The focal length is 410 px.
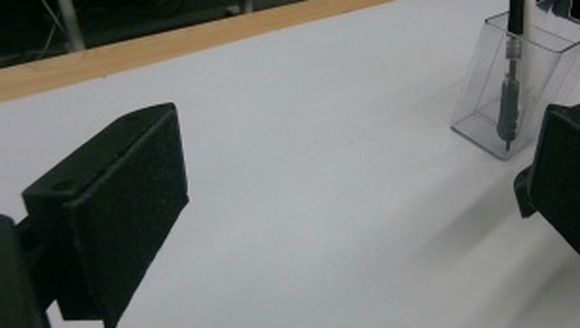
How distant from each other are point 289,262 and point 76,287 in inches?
7.70

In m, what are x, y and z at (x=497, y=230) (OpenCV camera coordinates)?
(0.145, 0.047, 0.278)

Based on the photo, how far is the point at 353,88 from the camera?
0.409 meters

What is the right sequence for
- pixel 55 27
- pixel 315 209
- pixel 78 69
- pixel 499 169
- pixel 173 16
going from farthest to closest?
pixel 173 16 → pixel 55 27 → pixel 78 69 → pixel 499 169 → pixel 315 209

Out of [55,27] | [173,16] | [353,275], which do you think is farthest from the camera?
[173,16]

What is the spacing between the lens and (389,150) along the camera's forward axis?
339 millimetres

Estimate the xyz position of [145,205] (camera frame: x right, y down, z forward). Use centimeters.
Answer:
(-2.8, 0.8, 8.3)

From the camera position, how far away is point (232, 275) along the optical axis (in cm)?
25.2

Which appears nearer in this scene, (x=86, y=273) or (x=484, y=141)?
(x=86, y=273)

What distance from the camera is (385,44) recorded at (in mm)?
483

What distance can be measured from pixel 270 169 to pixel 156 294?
0.120m

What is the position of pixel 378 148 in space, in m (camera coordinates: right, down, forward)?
(0.074, -0.013, 0.340)

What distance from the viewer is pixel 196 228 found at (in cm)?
27.8

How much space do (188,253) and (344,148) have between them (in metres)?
0.147

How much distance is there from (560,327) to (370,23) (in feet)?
1.357

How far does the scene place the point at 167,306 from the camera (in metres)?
0.238

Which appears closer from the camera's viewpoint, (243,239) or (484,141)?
(243,239)

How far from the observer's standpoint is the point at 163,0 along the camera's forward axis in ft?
7.197

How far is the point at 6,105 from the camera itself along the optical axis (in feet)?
1.232

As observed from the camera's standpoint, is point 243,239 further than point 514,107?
No

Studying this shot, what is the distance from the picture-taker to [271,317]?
23.3cm

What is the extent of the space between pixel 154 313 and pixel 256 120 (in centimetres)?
18.3

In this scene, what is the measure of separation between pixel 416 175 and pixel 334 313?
0.441 ft
